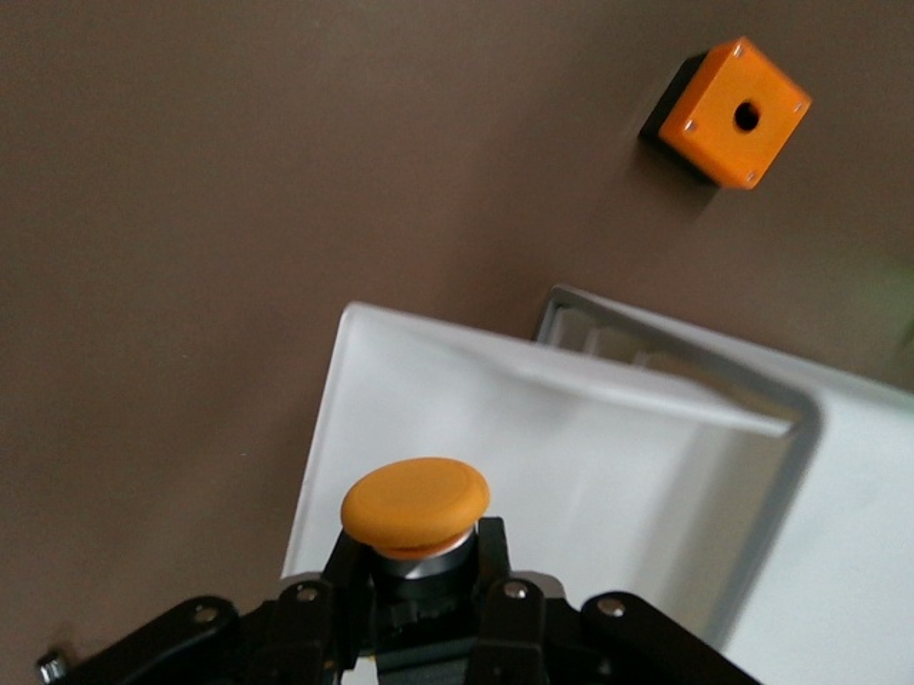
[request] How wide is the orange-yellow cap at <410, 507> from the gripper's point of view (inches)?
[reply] Somewhere near 1.4 inches.
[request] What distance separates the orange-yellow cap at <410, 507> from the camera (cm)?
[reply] Maybe 13.6 centimetres.
